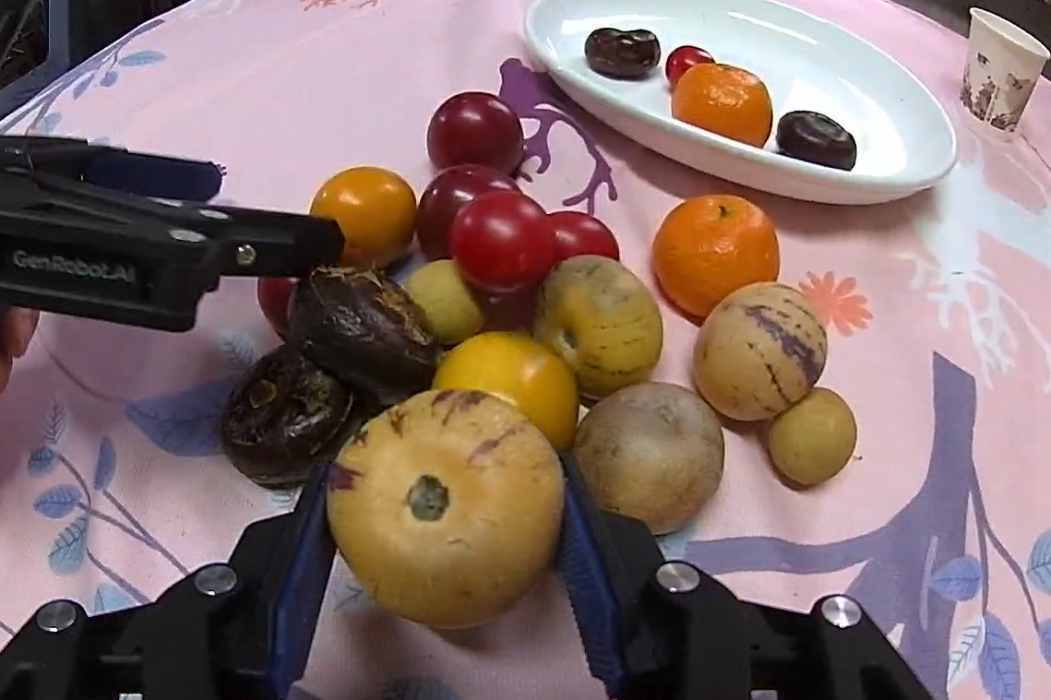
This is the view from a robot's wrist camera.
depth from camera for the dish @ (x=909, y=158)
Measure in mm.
218 mm
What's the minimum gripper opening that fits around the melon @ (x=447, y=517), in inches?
1.7 in
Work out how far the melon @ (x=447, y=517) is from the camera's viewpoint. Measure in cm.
9.2 cm
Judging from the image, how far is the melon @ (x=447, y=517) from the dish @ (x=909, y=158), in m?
0.301 m
